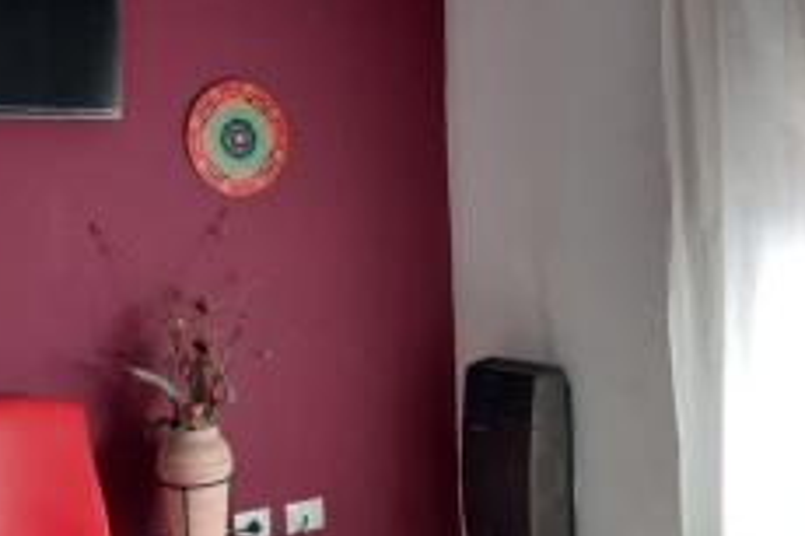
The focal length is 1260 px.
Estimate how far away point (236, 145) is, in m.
3.422
